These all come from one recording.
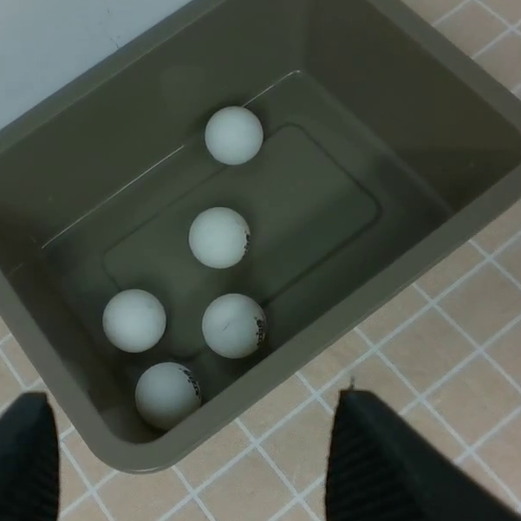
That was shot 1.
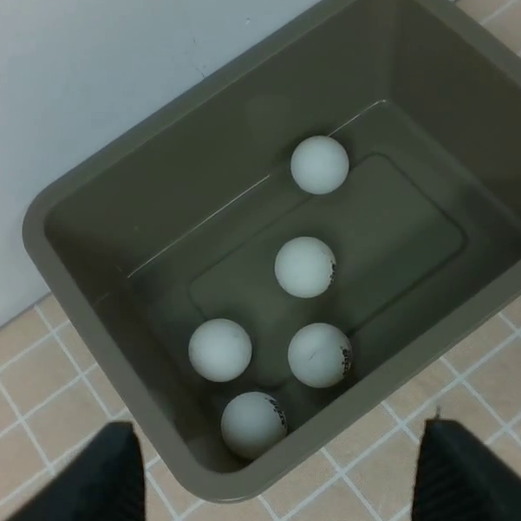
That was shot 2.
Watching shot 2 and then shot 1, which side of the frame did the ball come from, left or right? right
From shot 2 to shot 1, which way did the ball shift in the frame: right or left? left
